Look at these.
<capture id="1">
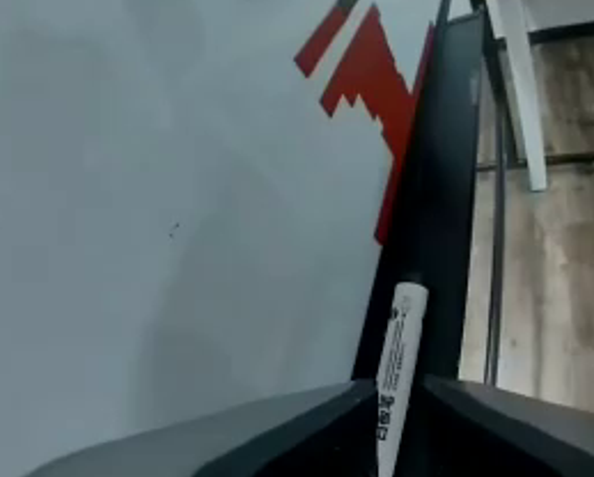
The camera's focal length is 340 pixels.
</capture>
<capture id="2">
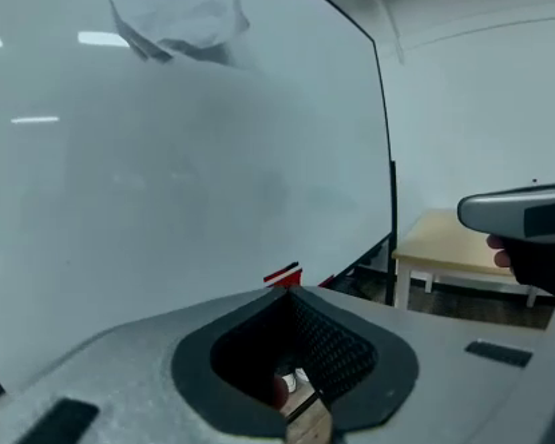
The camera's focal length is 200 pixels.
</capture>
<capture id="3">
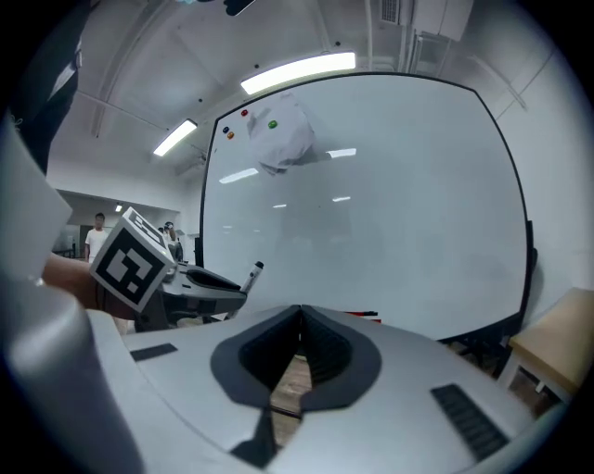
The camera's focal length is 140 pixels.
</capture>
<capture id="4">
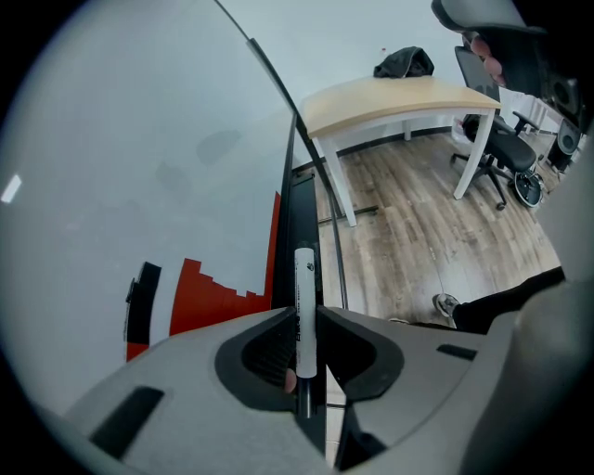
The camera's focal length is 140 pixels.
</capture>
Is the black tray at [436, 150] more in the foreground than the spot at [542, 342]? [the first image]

Yes

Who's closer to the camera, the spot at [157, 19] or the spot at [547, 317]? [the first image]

The spot at [157, 19]

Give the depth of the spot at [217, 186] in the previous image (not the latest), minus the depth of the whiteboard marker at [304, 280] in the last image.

34.5cm

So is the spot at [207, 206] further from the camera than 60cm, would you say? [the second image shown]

No

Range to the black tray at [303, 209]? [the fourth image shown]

About 17.4cm

